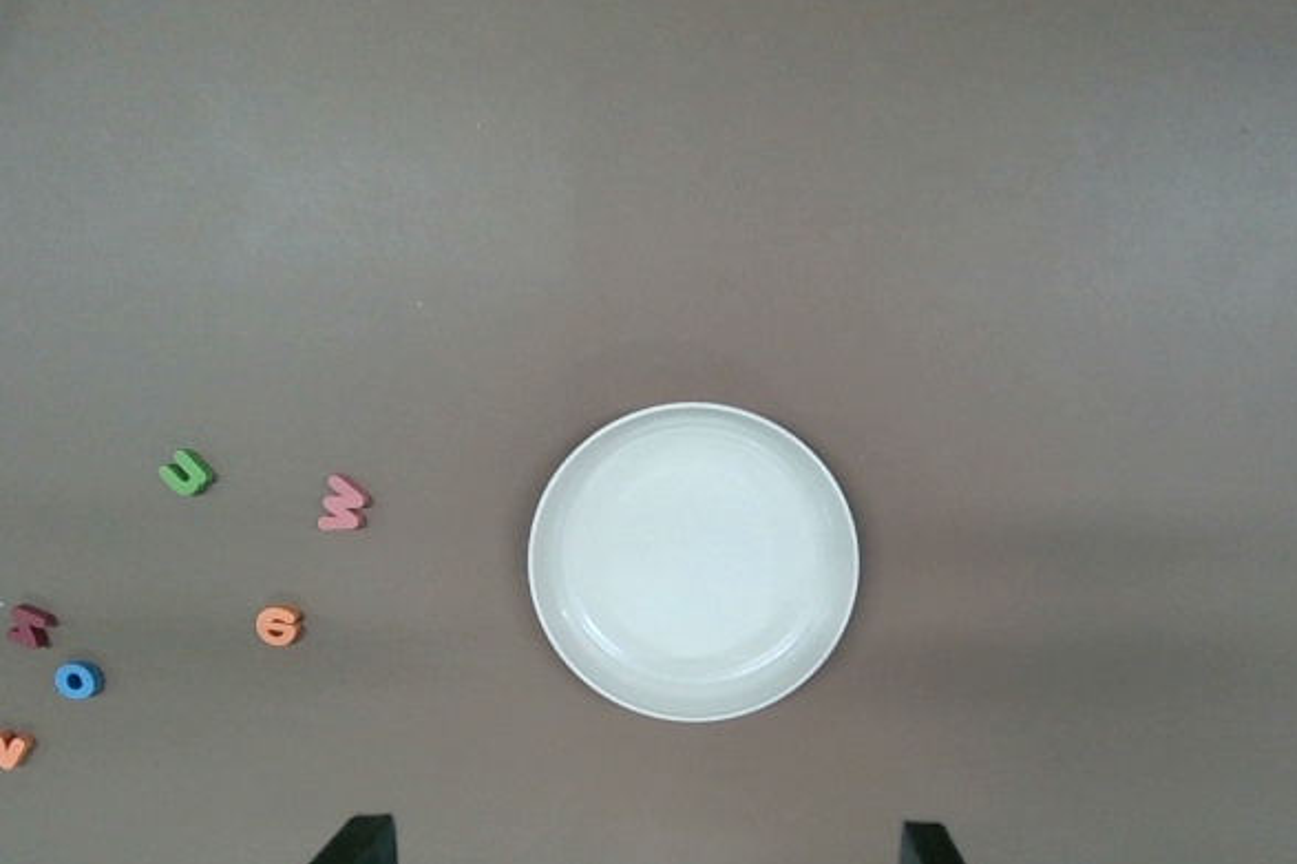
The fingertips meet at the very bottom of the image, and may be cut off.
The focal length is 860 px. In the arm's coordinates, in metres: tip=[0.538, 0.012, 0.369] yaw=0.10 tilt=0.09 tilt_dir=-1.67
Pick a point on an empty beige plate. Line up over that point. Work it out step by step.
Empty beige plate: at (697, 562)
Spot straight below the gripper: (699, 504)
Error right in the picture ≈ -0.003 m
Error up in the picture ≈ -0.037 m
Picture right, in the arm's axes = (cos(yaw), sin(yaw)) = (cos(0.10), sin(0.10)) = (0.995, 0.100)
Picture up, in the arm's axes = (-sin(yaw), cos(yaw)) = (-0.100, 0.995)
Move = error right · picture right + error up · picture up = -0.003 · (0.995, 0.100) + (-0.037) · (-0.100, 0.995) = (0.001, -0.037) m
Target = tip + move = (0.538, 0.012) + (0.001, -0.037) = (0.539, -0.025) m
Length of the move = √(0.001² + (-0.037)²) = 0.037 m
Lined up already (within 0.02 m)? 0.037 ≥ 0.02, so no
